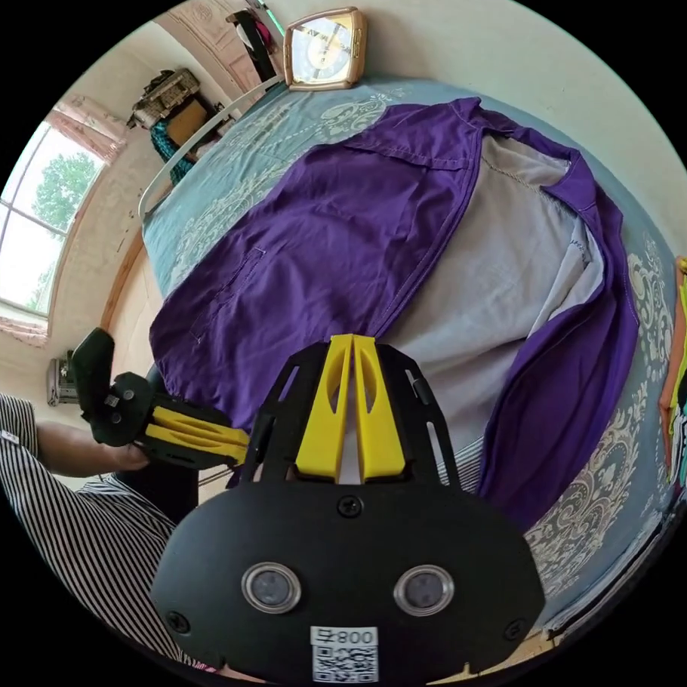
**Question:** Which has the larger depth value, point (213, 217) or point (507, 387)?
[1] point (213, 217) [2] point (507, 387)
**Answer:** 1

**Question:** Is point (260, 287) in front of point (479, 461), as seen from the camera?
[1] Yes [2] No
**Answer:** 2

**Question:** I'd like the distance from the camera to point (317, 181).
[1] 12cm [2] 25cm
**Answer:** 2

**Question:** Of point (252, 388) and point (177, 260), which has the smaller depth?
[1] point (252, 388) [2] point (177, 260)
**Answer:** 1

